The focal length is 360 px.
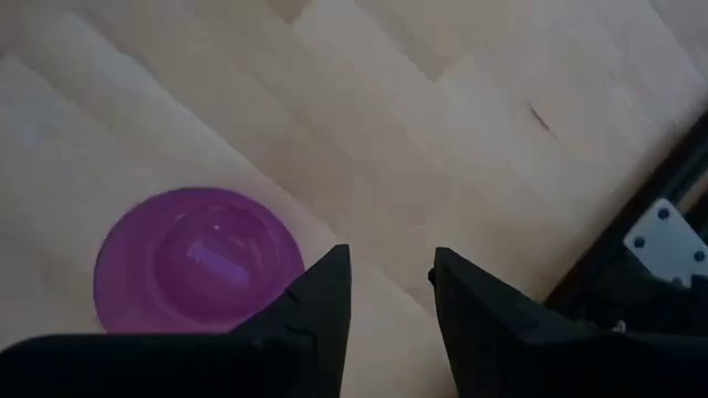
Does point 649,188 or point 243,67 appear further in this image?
point 649,188

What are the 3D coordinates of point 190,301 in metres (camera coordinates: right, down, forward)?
(-0.122, 0.075, 0.266)

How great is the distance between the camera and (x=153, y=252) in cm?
25.6

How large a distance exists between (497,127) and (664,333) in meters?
0.17

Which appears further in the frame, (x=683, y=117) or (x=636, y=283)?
(x=683, y=117)

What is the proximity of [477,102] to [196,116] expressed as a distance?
0.21 m

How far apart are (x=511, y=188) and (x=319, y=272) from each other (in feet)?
0.83

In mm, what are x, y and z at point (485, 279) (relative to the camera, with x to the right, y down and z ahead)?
(29, 18, 82)

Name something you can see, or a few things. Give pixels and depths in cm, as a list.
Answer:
- purple bowl (199,260): 26.2 cm

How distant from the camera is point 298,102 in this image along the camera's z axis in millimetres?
257

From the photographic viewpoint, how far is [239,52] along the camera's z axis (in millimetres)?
245

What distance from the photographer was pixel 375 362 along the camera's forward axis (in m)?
0.30

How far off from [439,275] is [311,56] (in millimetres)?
206

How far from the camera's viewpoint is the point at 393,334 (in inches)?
11.72

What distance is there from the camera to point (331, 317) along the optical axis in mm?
70

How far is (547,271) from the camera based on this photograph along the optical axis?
12.36 inches

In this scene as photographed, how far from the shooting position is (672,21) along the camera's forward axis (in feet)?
0.98

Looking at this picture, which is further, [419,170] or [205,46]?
[419,170]
